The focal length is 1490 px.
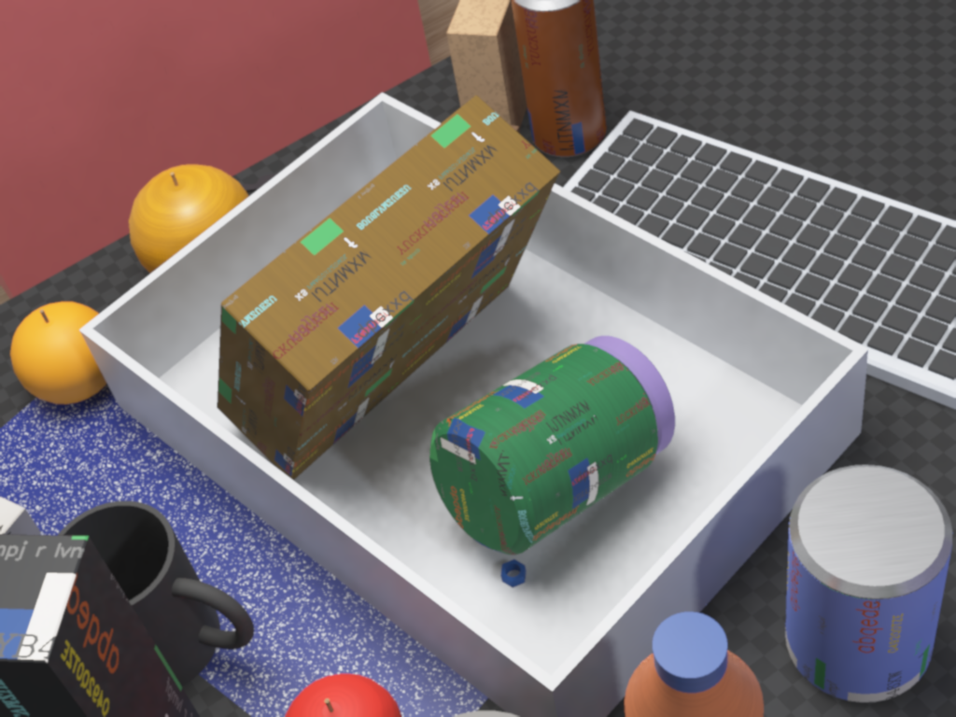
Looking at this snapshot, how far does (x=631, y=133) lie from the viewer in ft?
3.363

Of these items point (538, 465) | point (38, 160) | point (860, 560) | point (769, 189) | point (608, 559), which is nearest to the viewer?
point (860, 560)

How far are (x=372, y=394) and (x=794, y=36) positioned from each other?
443mm

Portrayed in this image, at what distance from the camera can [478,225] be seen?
31.88 inches

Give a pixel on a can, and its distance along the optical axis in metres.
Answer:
(865, 582), 0.673 metres

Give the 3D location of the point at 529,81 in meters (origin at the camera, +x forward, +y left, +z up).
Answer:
(0.999, -0.035, 0.186)

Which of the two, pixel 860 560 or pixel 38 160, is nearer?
pixel 860 560

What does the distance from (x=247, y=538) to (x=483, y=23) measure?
37.7 cm

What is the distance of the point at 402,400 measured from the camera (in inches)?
36.14

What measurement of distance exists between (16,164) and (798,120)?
1204mm

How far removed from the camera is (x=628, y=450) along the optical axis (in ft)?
2.623

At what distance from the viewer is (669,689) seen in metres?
0.610

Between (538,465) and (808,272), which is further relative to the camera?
(808,272)

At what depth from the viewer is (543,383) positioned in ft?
2.607

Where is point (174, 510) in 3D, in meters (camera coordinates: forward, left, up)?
(0.892, 0.182, -0.091)

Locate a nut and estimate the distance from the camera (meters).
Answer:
(510, 568), 0.826 meters

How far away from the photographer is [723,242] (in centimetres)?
95.1

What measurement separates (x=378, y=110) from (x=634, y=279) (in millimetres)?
217

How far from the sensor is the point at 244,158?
83.70 inches
